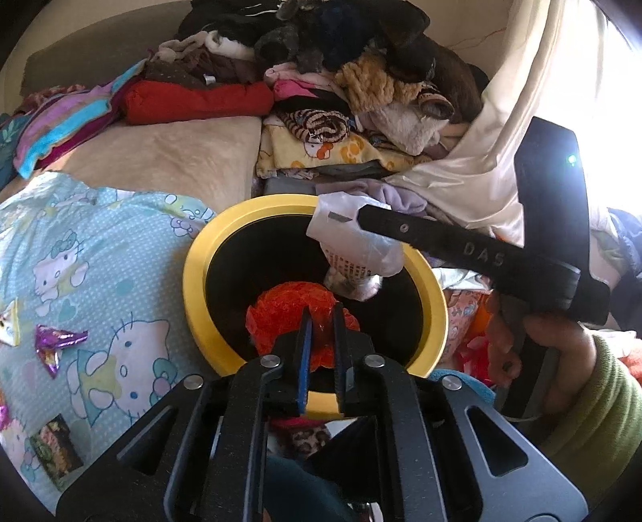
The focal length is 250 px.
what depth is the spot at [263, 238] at Roughly 29.6 centimetres.
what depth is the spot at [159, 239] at Roughly 24.2 centimetres.
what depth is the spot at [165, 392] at Roughly 14.9 centimetres.
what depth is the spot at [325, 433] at Roughly 49.0 centimetres.
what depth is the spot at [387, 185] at Roughly 62.2 centimetres.
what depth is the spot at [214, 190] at Roughly 39.0 centimetres.
